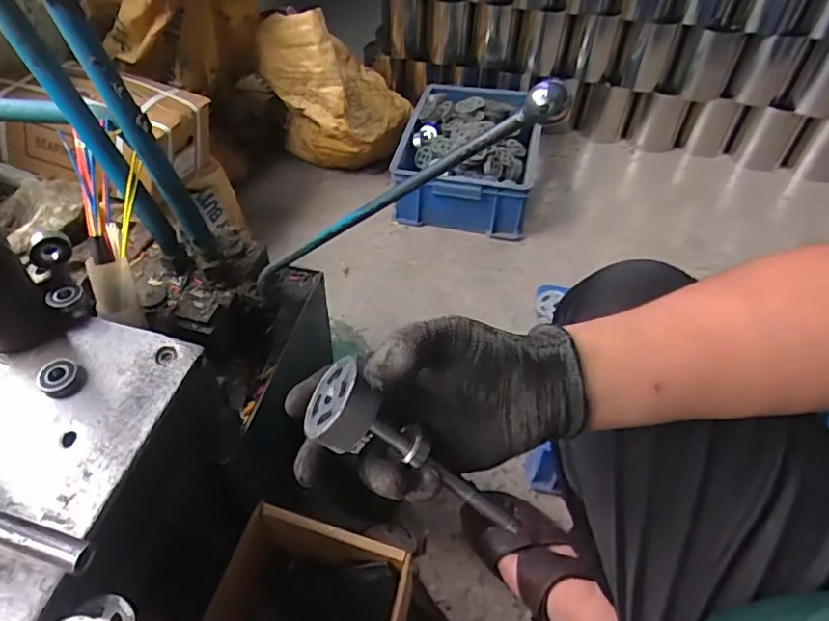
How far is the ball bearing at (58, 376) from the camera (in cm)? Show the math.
Edges: (35, 378), (86, 378)
True size ≈ 4.6 cm
Apparent size = 86 − 35 = 51 px
Focal length ≈ 570 px
Depth = focal length × true size / apparent size = 570 × 4.6 / 51 = 51.4 cm
